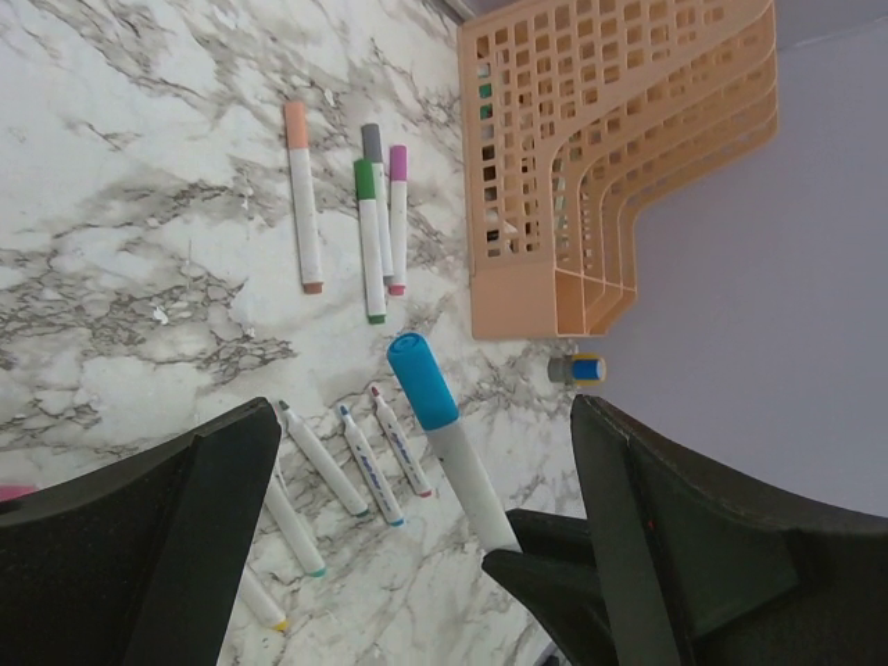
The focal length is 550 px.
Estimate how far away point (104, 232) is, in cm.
25.2
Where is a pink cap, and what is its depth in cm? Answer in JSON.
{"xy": [398, 151], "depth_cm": 44.0}
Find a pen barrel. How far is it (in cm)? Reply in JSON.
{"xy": [461, 464], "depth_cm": 17.9}
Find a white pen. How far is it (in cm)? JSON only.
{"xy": [375, 477], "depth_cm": 39.5}
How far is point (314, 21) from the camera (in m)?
0.376
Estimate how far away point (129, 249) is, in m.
0.261
